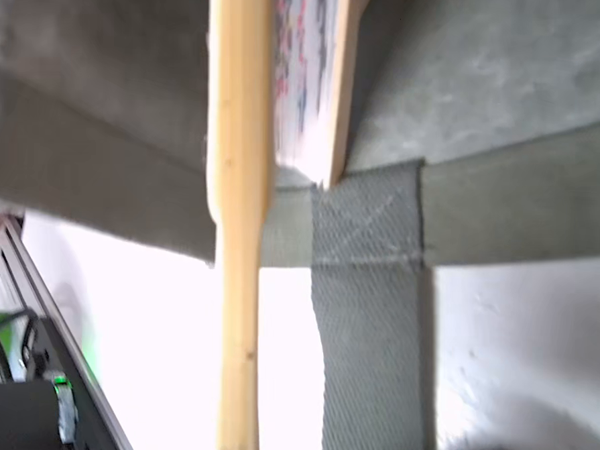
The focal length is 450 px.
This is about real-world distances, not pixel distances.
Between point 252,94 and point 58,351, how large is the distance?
1.122 ft

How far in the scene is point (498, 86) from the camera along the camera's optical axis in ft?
0.448

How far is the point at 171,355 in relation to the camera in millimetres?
234

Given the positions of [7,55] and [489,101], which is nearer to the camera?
[7,55]

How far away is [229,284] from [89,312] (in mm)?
294

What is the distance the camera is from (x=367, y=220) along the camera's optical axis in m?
0.156

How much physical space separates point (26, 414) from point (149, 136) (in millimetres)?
237

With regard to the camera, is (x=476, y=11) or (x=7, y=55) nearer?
(x=7, y=55)

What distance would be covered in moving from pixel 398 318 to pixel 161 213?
0.270 ft

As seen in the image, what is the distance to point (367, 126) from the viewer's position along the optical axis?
16.3cm

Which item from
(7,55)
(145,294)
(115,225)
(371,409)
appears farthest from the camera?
(145,294)

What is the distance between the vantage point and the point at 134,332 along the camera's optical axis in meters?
0.267

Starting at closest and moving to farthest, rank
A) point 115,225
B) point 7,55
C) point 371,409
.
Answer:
point 7,55, point 115,225, point 371,409

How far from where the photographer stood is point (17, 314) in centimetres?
34.4

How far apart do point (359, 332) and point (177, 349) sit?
11.8cm

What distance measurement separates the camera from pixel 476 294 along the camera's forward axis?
0.440 ft

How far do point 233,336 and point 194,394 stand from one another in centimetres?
16.7

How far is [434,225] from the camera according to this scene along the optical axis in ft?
0.470

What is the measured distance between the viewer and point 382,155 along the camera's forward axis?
0.159 m

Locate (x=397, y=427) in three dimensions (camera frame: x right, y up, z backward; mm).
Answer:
(29, -58, -142)

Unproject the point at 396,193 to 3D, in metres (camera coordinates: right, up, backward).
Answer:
(0.029, 0.009, -0.151)

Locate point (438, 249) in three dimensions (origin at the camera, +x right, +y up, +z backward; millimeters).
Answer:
(39, -7, -141)

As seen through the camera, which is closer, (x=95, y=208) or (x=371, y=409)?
(x=95, y=208)
